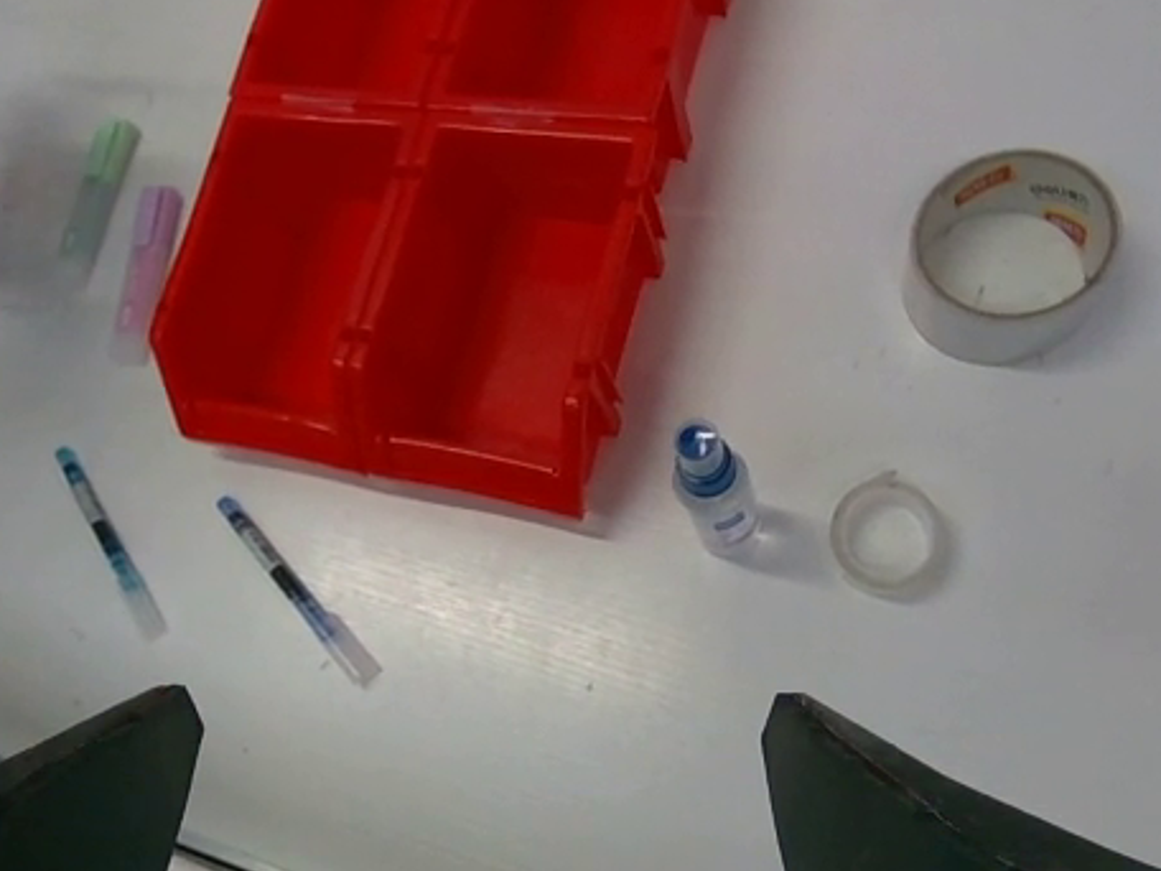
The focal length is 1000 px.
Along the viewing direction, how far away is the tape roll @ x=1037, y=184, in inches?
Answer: 18 in
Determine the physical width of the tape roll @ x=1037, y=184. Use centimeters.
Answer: 8 cm
